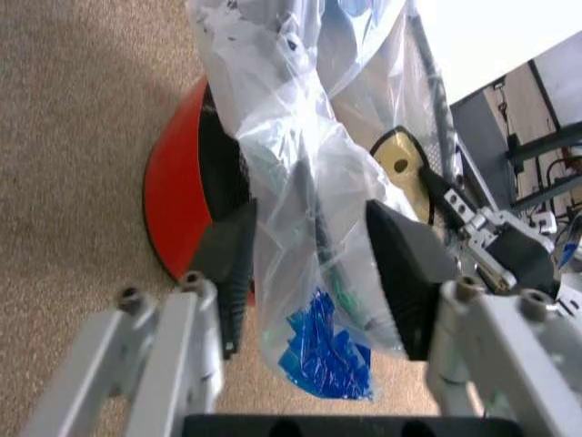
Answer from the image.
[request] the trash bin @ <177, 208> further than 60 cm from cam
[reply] no
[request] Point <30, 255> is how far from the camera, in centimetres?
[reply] 27.2
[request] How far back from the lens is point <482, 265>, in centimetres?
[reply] 23.9
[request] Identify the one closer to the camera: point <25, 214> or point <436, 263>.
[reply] point <436, 263>
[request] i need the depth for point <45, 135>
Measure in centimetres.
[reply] 29.5
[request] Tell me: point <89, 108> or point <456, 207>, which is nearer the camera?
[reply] point <456, 207>
